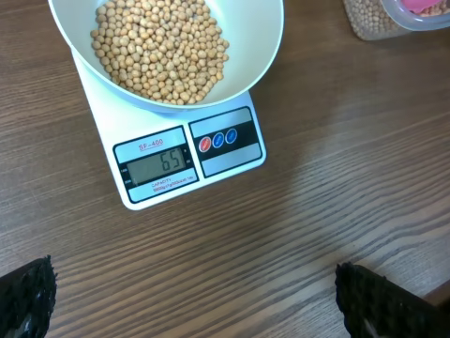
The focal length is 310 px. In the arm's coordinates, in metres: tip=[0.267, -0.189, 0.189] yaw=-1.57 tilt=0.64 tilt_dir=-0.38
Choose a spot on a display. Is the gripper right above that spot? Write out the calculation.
Display: pixel (160, 164)
Where the gripper would land: (145, 231)
Error right in the image ≈ 0.010 m
Error up in the image ≈ 0.062 m
Image right, in the arm's axes = (cos(yaw), sin(yaw)) = (cos(-1.57), sin(-1.57)) = (0.001, -1.000)
Image up, in the arm's axes = (-sin(yaw), cos(yaw)) = (1.000, 0.001)
Move = error right × image right + error up × image up = 0.010 × (0.001, -1.000) + 0.062 × (1.000, 0.001) = (0.062, -0.010) m
Goal = tip + move = (0.267, -0.189) + (0.062, -0.010) = (0.329, -0.199) m
Length of the move = √(0.062² + (-0.010)²) = 0.063 m
Lined up (within 0.02 m)? 0.063 ≥ 0.02, so no
